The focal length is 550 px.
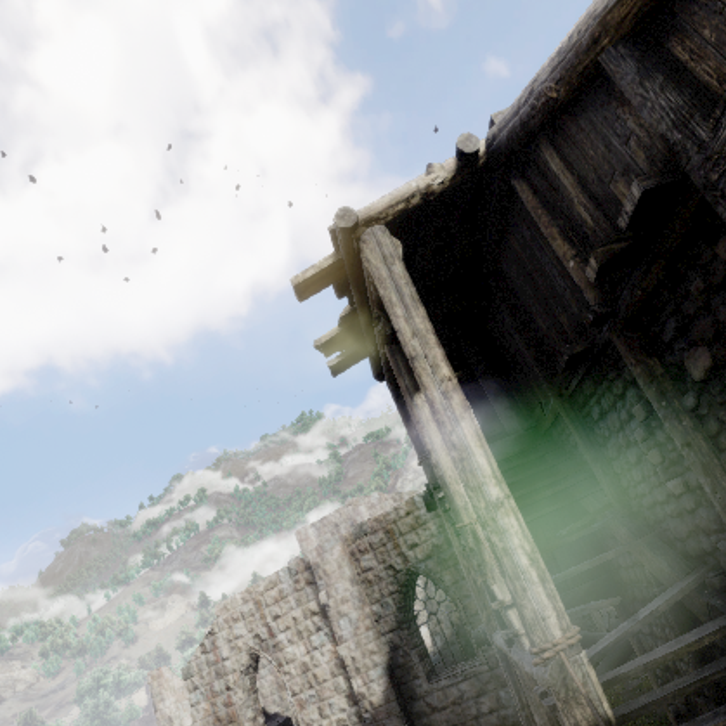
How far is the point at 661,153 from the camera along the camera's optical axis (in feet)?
14.4

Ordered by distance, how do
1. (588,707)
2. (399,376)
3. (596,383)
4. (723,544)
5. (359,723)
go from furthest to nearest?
1. (359,723)
2. (399,376)
3. (596,383)
4. (723,544)
5. (588,707)

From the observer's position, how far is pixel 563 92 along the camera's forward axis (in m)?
5.23

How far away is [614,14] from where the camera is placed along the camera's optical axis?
4.18 m

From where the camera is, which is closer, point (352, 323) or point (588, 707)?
point (588, 707)

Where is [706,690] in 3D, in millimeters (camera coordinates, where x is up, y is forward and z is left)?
(-4247, 6797, -4456)

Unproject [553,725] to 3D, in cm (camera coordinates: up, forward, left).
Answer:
(-438, 640, -231)

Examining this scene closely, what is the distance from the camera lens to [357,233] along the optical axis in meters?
7.09

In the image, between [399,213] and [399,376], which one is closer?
[399,213]

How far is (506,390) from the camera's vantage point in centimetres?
1065

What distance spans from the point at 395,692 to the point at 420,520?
16.0ft

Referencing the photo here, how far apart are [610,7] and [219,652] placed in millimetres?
21027

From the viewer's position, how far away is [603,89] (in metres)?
4.85

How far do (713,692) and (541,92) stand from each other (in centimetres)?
734

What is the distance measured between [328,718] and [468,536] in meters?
12.9

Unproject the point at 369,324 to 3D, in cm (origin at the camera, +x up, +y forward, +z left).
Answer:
(62, 928, -14)

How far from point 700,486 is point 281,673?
16.5 m

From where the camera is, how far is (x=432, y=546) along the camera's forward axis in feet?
53.2

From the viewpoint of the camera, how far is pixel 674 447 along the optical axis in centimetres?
572

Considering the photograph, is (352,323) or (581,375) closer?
(581,375)

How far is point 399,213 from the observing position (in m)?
7.19

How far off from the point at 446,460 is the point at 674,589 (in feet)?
10.6

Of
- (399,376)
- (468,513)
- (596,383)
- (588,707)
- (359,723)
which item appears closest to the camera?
(588,707)
